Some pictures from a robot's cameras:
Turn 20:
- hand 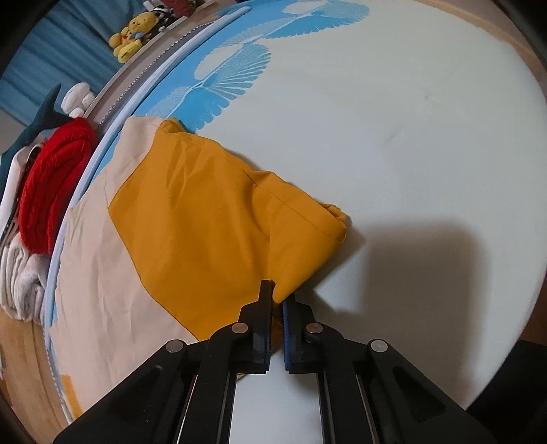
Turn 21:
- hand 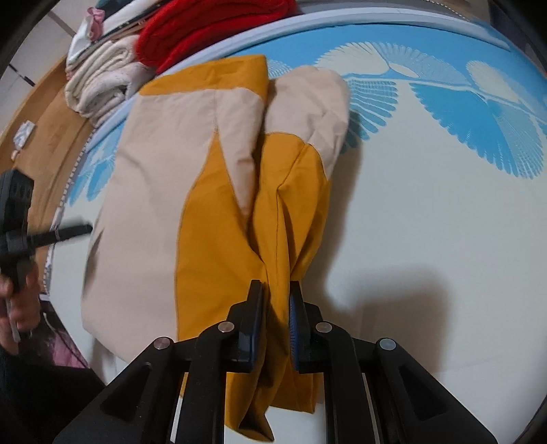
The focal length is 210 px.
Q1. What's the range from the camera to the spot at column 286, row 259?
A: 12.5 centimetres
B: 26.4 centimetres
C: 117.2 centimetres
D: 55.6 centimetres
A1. A: 12.5 centimetres

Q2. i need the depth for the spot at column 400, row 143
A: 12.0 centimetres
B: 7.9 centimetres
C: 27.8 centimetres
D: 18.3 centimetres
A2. D: 18.3 centimetres

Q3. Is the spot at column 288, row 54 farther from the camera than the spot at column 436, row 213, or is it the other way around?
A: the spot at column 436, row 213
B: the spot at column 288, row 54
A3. B: the spot at column 288, row 54

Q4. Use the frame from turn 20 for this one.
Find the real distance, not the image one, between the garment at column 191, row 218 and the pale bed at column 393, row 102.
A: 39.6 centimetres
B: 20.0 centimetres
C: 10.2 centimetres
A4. B: 20.0 centimetres

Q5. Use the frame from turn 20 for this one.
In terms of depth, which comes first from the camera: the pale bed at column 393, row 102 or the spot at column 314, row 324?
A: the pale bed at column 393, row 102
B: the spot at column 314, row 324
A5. B: the spot at column 314, row 324

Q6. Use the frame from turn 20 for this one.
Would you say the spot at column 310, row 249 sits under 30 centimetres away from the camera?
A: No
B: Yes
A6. B: Yes

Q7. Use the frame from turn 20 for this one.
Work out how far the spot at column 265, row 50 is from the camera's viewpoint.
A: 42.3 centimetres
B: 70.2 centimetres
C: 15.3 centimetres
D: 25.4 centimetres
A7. D: 25.4 centimetres

